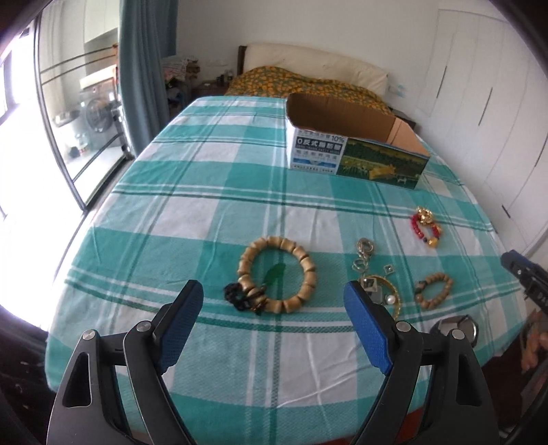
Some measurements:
farther of the point at (218, 254) and the point at (147, 173): the point at (147, 173)
nearer the camera, the point at (308, 88) or the point at (229, 237): the point at (229, 237)
closer one (the point at (405, 289), the point at (245, 373)): the point at (245, 373)
the point at (256, 163) camera range: 36 centimeters
Distance (the point at (245, 373), the point at (229, 237)): 16 centimeters
est. distance the point at (405, 289) to the point at (308, 88): 210 centimeters
